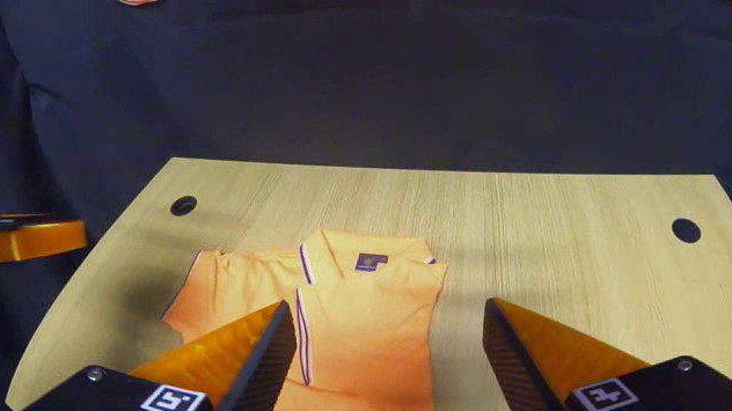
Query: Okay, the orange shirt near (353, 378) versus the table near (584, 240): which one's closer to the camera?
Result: The orange shirt
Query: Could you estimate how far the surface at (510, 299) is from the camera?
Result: 42 centimetres
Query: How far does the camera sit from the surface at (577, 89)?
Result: 41 centimetres
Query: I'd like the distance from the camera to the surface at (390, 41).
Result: 43 centimetres
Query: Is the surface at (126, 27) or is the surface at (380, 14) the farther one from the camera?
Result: The surface at (126, 27)
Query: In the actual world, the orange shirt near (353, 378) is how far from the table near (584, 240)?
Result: 36 centimetres
